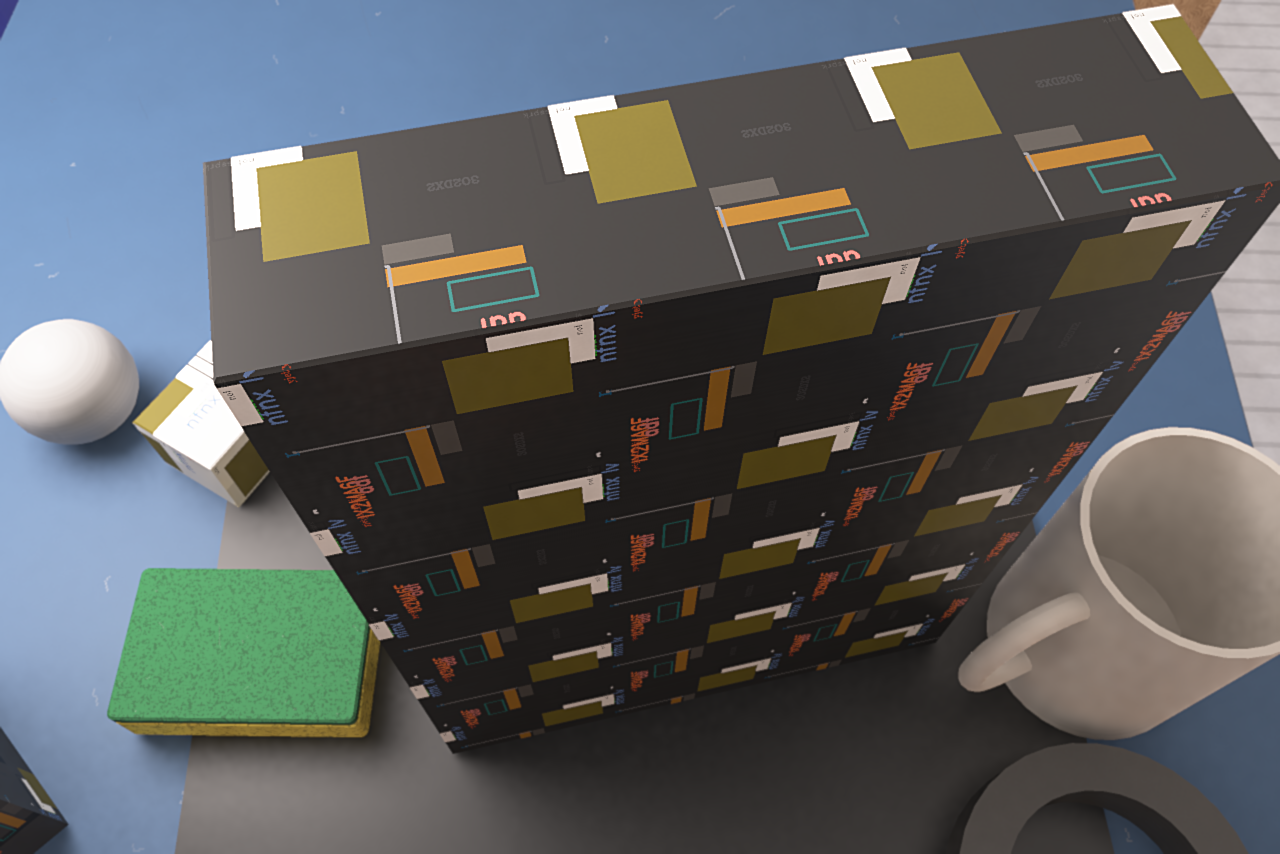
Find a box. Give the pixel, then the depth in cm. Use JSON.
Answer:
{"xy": [718, 351], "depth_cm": 21.7}

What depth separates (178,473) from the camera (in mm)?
504

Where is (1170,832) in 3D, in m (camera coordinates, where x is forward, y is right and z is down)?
(0.411, 0.201, 0.153)

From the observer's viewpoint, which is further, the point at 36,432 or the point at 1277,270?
the point at 1277,270

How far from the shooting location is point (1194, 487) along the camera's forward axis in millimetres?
413

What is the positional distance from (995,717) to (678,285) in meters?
0.322

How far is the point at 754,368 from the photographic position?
8.90 inches

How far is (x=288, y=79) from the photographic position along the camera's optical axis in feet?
2.059

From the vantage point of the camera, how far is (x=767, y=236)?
204 millimetres

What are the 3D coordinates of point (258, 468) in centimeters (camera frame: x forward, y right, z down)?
(49.1, -17.3, 1.9)

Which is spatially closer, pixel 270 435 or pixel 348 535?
pixel 270 435

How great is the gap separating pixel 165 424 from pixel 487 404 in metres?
0.308

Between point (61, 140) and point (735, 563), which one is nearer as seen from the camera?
point (735, 563)

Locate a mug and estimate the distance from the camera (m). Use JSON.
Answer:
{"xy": [1168, 560], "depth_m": 0.454}

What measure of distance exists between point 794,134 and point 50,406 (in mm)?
384

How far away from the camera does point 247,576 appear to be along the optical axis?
0.449 metres

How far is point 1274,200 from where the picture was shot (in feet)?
0.708

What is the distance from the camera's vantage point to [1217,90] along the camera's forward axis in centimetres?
22.3

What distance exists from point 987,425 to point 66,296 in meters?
0.473
